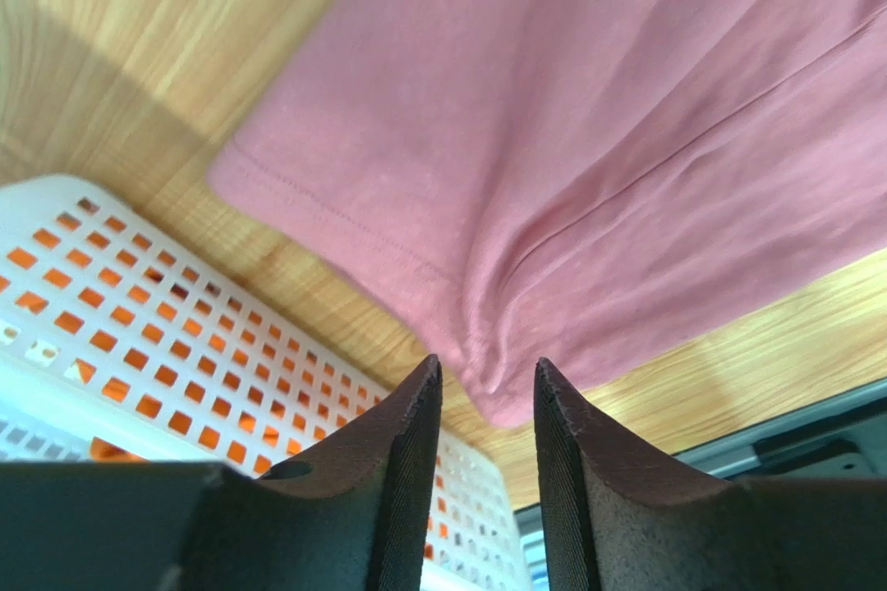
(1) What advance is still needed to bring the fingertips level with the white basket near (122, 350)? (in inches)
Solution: About 0.6 in along the axis.
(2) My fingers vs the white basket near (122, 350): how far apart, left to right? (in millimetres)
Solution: Close to 118 mm to the left.
